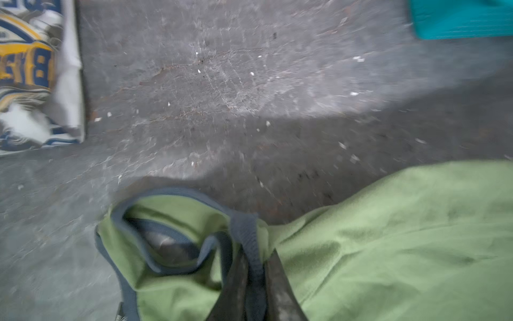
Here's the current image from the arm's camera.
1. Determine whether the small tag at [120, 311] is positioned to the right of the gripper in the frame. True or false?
false
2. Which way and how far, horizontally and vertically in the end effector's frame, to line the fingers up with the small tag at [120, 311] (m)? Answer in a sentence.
In the end effector's frame, pointing the fingers straight at the small tag at [120, 311] calls for a shift of 0.156 m left and 0.158 m down.
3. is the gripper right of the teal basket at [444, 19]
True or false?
false
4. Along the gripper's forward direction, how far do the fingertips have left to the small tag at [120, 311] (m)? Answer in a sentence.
In the gripper's forward direction, the gap from the tips to the small tag at [120, 311] measures 0.050 m.
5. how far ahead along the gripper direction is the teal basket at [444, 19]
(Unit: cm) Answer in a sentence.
The fingertips would draw level with the teal basket at [444, 19] after a forward move of 23.1 cm.
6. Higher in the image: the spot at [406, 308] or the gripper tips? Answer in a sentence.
In the image, the gripper tips appear higher than the spot at [406, 308].
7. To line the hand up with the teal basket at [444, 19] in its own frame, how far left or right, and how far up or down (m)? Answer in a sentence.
The sideways and vertical offset from the gripper's axis to the teal basket at [444, 19] is 0.261 m right and 0.132 m up.
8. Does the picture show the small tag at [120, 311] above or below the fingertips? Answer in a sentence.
In the picture, the small tag at [120, 311] is below the fingertips.
